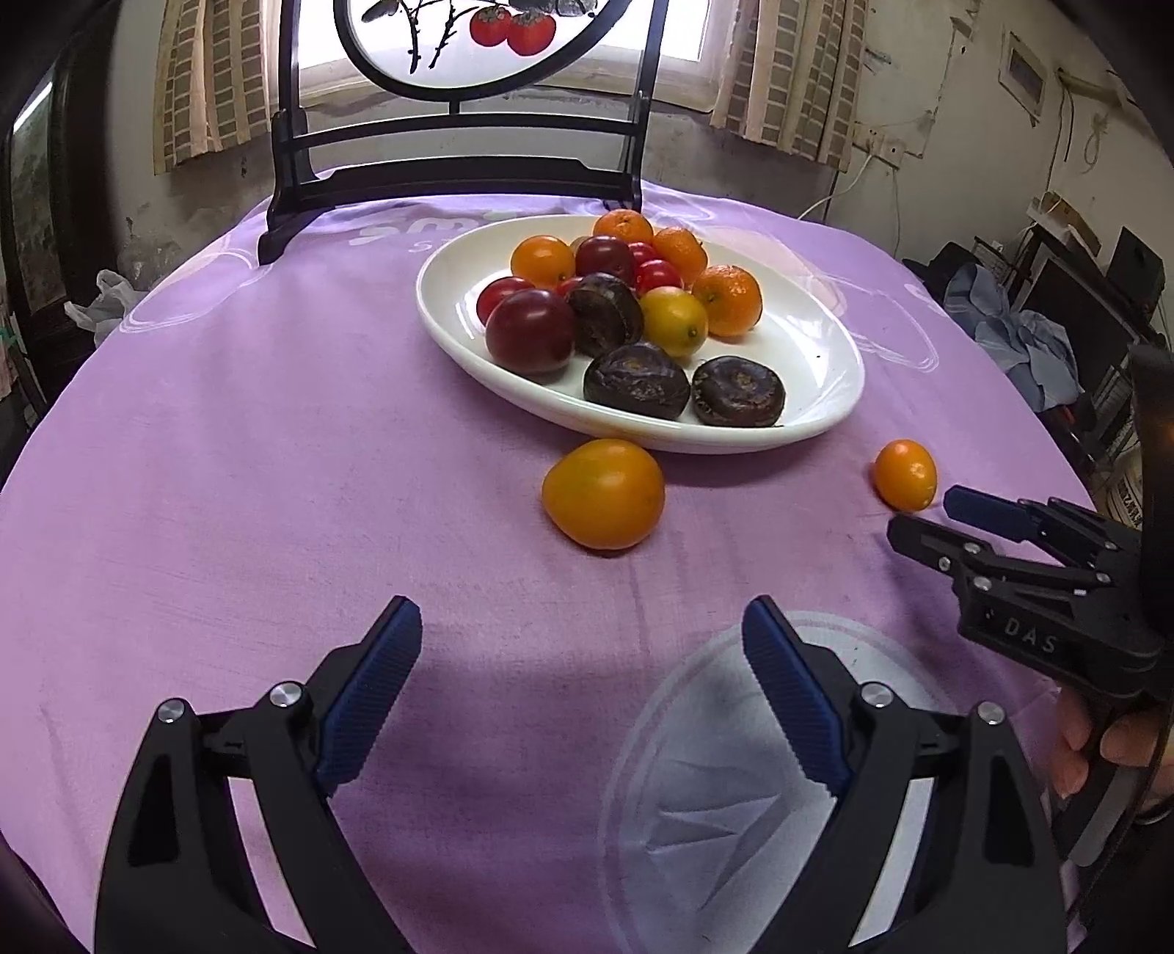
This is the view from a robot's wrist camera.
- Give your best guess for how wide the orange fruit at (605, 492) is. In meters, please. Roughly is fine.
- 0.04 m
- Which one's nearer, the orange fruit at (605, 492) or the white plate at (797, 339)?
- The orange fruit
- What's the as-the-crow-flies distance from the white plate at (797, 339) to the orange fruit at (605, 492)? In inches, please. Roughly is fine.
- 8 in
